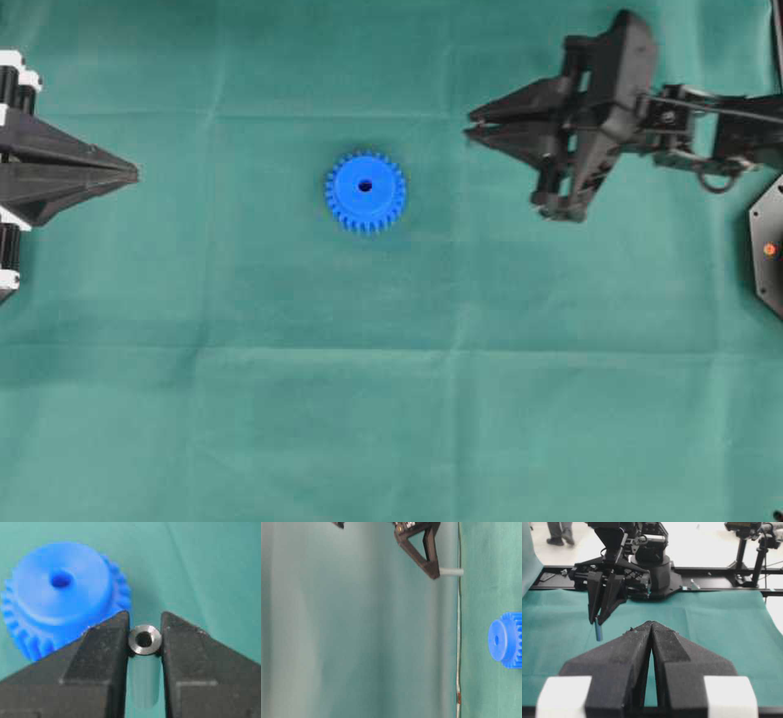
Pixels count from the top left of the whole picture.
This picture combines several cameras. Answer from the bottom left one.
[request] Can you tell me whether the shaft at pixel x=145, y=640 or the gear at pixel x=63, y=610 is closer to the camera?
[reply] shaft
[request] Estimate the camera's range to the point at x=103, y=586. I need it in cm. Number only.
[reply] 27.8
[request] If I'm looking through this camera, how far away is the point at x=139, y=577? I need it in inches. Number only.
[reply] 13.2
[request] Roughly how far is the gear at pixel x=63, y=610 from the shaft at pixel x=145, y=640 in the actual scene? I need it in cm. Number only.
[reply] 13.2
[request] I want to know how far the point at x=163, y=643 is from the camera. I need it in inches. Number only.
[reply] 5.3
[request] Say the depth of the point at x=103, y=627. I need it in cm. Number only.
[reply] 13.1
